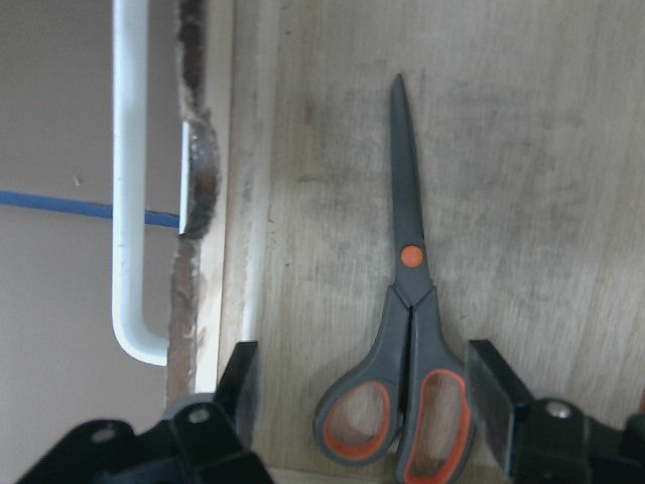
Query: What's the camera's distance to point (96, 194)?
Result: About 33.2cm from the camera.
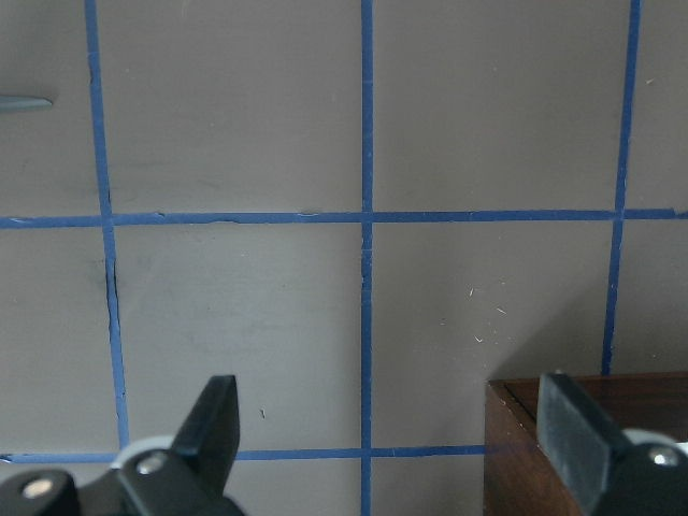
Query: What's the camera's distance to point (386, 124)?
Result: About 45.4cm from the camera.
